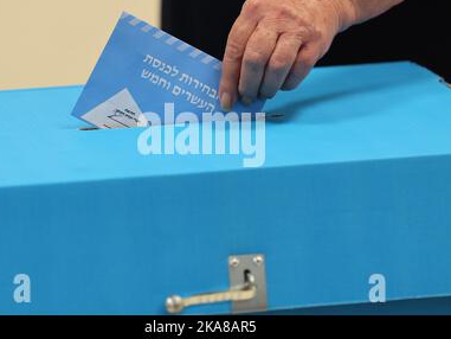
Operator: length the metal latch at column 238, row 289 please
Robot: about 0.09 metres
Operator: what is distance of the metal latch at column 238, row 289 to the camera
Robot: about 1.37 metres
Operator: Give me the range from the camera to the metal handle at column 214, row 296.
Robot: about 1.36 metres
